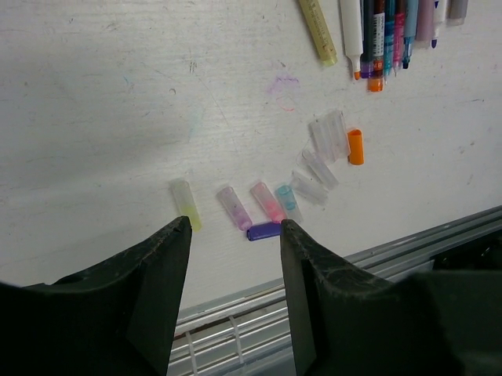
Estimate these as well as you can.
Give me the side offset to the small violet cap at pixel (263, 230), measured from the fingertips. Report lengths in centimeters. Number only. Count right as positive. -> 2.1
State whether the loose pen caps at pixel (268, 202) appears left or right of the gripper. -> right
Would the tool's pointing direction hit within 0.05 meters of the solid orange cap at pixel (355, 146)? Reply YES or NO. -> NO
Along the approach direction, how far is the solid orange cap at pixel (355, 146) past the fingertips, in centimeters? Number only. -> 11.8
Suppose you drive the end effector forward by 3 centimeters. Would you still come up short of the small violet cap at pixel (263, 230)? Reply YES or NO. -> YES
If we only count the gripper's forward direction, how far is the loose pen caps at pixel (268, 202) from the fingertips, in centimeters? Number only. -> 7.6
